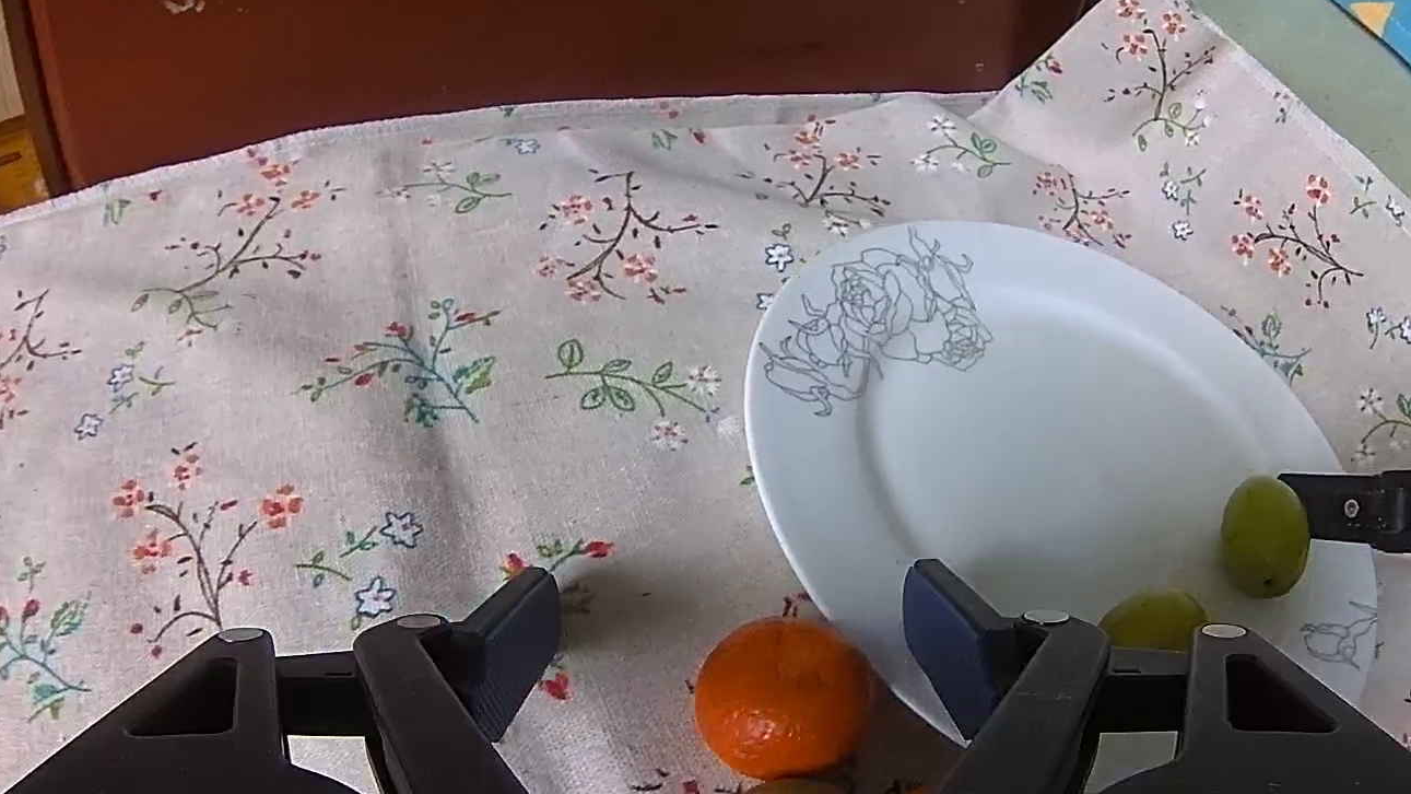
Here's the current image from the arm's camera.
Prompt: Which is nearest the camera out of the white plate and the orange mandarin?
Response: the orange mandarin

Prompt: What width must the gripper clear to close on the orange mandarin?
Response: 3.5 cm

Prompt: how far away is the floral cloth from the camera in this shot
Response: 20.2 cm

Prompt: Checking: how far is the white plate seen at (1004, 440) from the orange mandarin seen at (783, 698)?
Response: 10.8 cm

